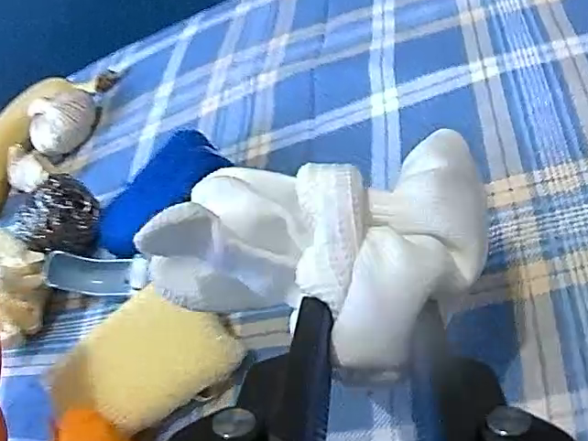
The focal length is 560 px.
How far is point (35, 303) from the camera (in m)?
0.244
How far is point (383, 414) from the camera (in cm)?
16.3
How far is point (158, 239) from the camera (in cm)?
12.4
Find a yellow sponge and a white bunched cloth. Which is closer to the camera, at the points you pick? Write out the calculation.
Yellow sponge: pixel (145, 369), depth ≈ 18.3 cm
White bunched cloth: pixel (374, 226), depth ≈ 12.3 cm
Compare the depths: 12.3 < 18.3
Answer: white bunched cloth
